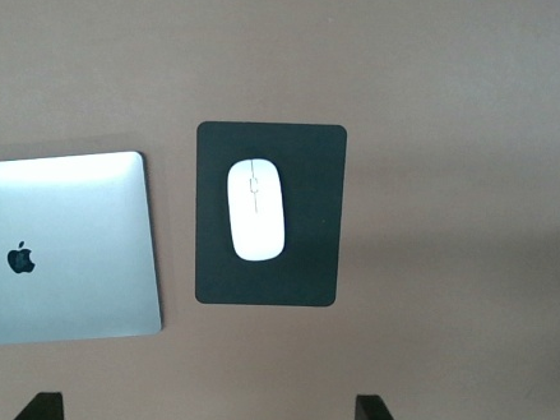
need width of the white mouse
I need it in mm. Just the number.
56

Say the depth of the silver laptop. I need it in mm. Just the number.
558

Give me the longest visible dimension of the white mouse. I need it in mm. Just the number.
109

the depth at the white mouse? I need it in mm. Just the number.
529

